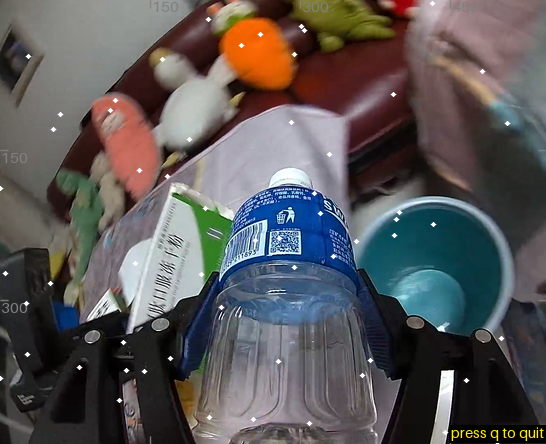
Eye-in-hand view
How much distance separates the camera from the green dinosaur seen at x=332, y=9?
The depth is 55.7 cm.
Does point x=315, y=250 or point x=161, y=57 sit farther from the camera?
I think point x=161, y=57.
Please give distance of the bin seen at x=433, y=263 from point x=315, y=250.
It's about 43.2 cm.
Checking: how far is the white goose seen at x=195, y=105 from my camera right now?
About 67.9 cm.
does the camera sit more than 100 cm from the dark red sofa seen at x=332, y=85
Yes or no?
no
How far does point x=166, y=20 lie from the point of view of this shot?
The camera is 80.8 cm from point x=166, y=20.
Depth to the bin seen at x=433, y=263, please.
Roughly 40.1 cm.
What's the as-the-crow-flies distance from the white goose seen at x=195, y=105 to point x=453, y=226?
My estimate is 73.3 cm.
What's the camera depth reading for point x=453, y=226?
I'd say 30.3 cm.
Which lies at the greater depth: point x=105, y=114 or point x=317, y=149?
Point x=105, y=114, by depth.
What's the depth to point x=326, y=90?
That's 62.0 cm.
